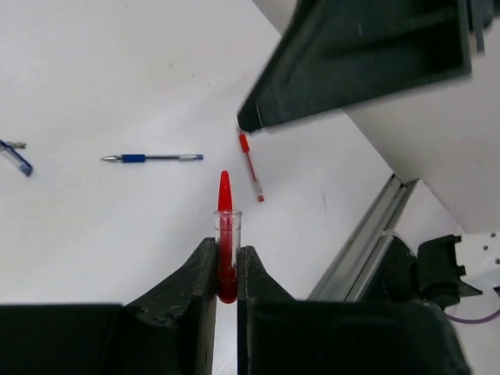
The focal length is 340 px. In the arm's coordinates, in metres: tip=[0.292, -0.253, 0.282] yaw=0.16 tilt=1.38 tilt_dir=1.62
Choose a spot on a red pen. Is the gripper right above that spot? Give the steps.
Red pen: pixel (228, 217)
Spot straight below the gripper: (118, 327)
Offset right in the picture ≈ -0.010 m, ignoring height (the point only appears right of the landing spot because of the viewpoint)
Offset up in the picture ≈ 0.005 m
Picture right, in the arm's axes = (cos(yaw), sin(yaw)) = (cos(0.16), sin(0.16)) = (0.987, 0.159)
Picture up, in the arm's axes = (-sin(yaw), cos(yaw)) = (-0.159, 0.987)
Move = offset right · picture right + offset up · picture up = -0.010 · (0.987, 0.159) + 0.005 · (-0.159, 0.987) = (-0.011, 0.003) m
Goal = tip + move = (0.292, -0.253) + (-0.011, 0.003) = (0.281, -0.250) m
Distance to move = √((-0.011)² + 0.003²) = 0.011 m
Lined up (within 0.02 m)? 0.011 < 0.02, so yes
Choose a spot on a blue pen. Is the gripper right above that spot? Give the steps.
Blue pen: pixel (127, 158)
Spot straight below the gripper: (118, 327)
Offset right in the picture ≈ -0.023 m, ignoring height (the point only appears right of the landing spot because of the viewpoint)
Offset up in the picture ≈ 0.201 m
Picture right, in the arm's axes = (cos(yaw), sin(yaw)) = (cos(0.16), sin(0.16)) = (0.987, 0.159)
Picture up, in the arm's axes = (-sin(yaw), cos(yaw)) = (-0.159, 0.987)
Move = offset right · picture right + offset up · picture up = -0.023 · (0.987, 0.159) + 0.201 · (-0.159, 0.987) = (-0.055, 0.195) m
Goal = tip + move = (0.292, -0.253) + (-0.055, 0.195) = (0.237, -0.058) m
Distance to move = √((-0.055)² + 0.195²) = 0.203 m
Lined up (within 0.02 m)? 0.203 ≥ 0.02, so no
